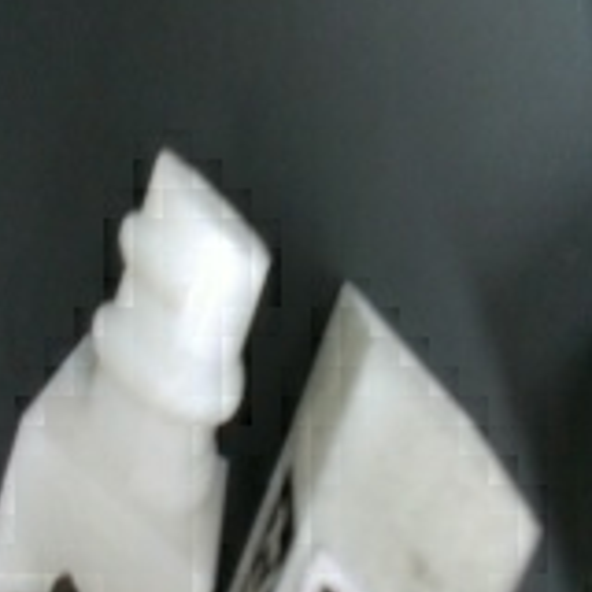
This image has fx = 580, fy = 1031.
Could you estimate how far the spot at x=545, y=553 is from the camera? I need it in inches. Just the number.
4.8
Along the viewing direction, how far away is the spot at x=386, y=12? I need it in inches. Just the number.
4.2
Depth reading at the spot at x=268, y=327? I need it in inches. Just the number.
4.4
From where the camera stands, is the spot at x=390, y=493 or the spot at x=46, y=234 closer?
spot at x=390, y=493
